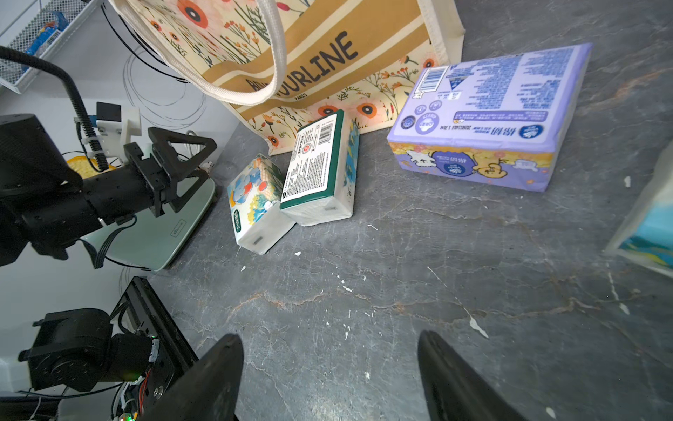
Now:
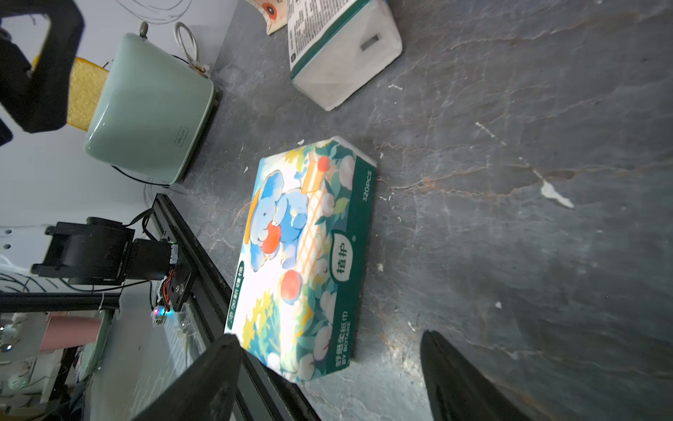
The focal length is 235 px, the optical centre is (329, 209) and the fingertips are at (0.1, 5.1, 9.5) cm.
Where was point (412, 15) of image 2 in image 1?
[381, 178]
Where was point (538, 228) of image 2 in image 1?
[470, 350]
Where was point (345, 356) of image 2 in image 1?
out of view
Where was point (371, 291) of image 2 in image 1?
[361, 397]
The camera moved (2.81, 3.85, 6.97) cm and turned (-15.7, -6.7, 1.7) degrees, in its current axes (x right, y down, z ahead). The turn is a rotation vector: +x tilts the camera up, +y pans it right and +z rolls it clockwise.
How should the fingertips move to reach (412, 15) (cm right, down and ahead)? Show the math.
Match in image 1: (381, 178)
Lens distortion: small, but non-square pixels can throw off triangulation
Depth ≈ 20.9 cm
Right of the camera ≈ 7.4 cm
Down from the camera ≈ -16.1 cm
From the fingertips = (right, down, depth) − fingertips = (7.4, -16.1, 20.9) − (0.1, 5.1, 9.5) = (7.3, -21.2, 11.4) cm
Would closing now pinch that exact spot? no
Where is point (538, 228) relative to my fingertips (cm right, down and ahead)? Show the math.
Match in image 1: (470, 350)
Lens distortion: small, but non-square pixels can throw off triangulation
Depth ≈ 12.0 cm
Right of the camera = (x − centre x) × depth / focal length = (538 − 329) × 12.0 / 235 = 10.7 cm
Down from the camera = (y − centre y) × depth / focal length = (228 − 209) × 12.0 / 235 = 1.0 cm
From the fingertips = (right, down, depth) − fingertips = (10.7, 1.0, 12.0) − (0.1, 5.1, 9.5) = (10.6, -4.1, 2.5) cm
Would closing now pinch that exact spot? no
